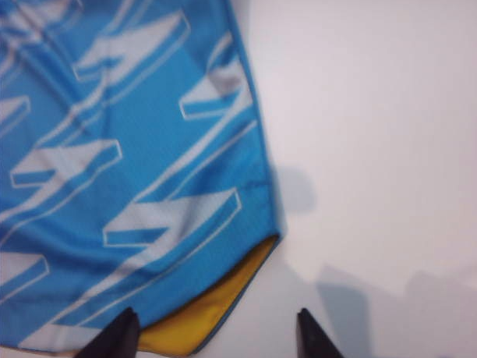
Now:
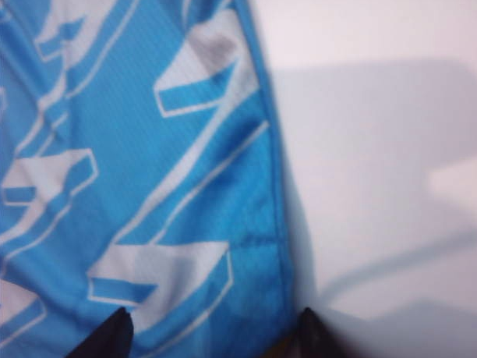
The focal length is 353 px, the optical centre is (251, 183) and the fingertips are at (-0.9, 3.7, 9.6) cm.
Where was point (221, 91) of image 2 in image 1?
[228, 105]
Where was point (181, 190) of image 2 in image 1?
[194, 163]
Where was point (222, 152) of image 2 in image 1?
[226, 139]
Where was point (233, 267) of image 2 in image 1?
[241, 199]
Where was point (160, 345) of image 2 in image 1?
[167, 268]
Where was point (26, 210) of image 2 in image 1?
[39, 189]
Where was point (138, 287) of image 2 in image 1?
[151, 232]
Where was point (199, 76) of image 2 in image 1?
[214, 97]
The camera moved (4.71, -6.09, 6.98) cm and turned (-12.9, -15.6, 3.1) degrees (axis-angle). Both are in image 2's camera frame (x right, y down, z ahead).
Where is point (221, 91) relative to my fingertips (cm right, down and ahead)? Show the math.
Match in image 1: (228, 105)
Lens distortion: small
Corrected for the turn = (228, 105) rotated by (12.9, 15.6, -3.1) degrees = (321, 12)
Shift in x = 321 - 221 = 100 px
Pixels from centre = 321 - 251 = 70 px
Depth = (focal length * move right - pixels from centre * move ahead) / shift = (353 * 4.71 - 70 * 6.98) / 100 = (1662.63 - 488.6) / 100 = 1174.03 / 100 = 11.7 cm
Right of the camera = (x - centre x) * depth / focal length = (221 - 251) * 11.7 / 353 = -1.0 cm
Down from the camera = (y - centre y) * depth / focal length = (91 - 183) * 11.7 / 353 = -3.0 cm
Offset = (right, down, depth) - fingertips = (-1.0, -3.0, 11.7) - (-0.9, 3.7, 9.6) = (-0.1, -6.7, 2.1) cm
Between the fingers? no
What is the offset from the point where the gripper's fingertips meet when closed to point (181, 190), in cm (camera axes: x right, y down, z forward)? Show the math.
Match in image 1: (194, 163)
Lens distortion: small
Corrected for the turn = (194, 163) rotated by (12.9, 15.6, -3.1) degrees = (288, 81)
Shift in y = 81 - 190 = -109 px
Pixels from centre = 81 - 183 = -102 px
Depth = (focal length * move down - pixels from centre * move ahead) / shift = (353 * (-6.09) - (-102) * 6.98) / (-109) = (-2149.77 - (-711.96)) / (-109) = -1437.81 / (-109) = 13.2 cm
Right of the camera = (x - centre x) * depth / focal length = (181 - 251) * 13.2 / 353 = -2.6 cm
Down from the camera = (y - centre y) * depth / focal length = (190 - 183) * 13.2 / 353 = 0.3 cm
Offset = (right, down, depth) - fingertips = (-2.6, 0.3, 13.2) - (-0.9, 3.7, 9.6) = (-1.7, -3.4, 3.6) cm
Between the fingers? no
